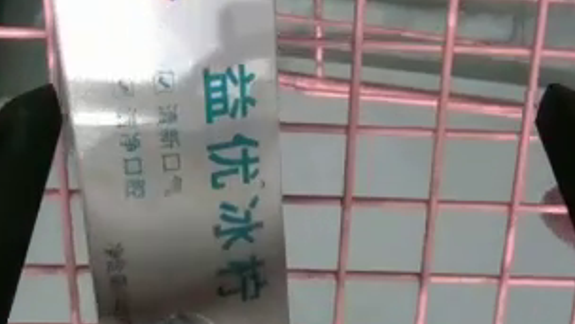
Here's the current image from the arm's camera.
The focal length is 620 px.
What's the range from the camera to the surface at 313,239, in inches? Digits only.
32.5
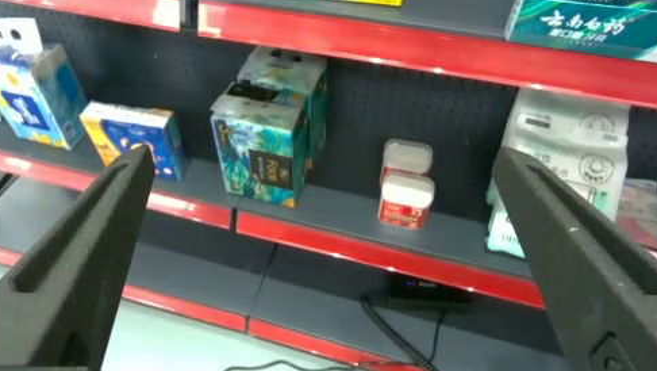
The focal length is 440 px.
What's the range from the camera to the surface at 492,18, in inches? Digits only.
18.5
